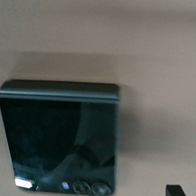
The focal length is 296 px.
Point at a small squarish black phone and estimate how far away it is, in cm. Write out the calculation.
Location: (61, 137)
Edge pixels: (6, 135), (116, 140)
Apparent size = √((116 − 6)² + (140 − 135)²) = 110 px
True size ≈ 6.7 cm
Distance from the camera = focal length × true size / apparent size = 296 × 6.7 / 110 = 18.0 cm
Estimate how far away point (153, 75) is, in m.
0.168
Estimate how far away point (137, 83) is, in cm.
17.1
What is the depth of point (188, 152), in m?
0.192
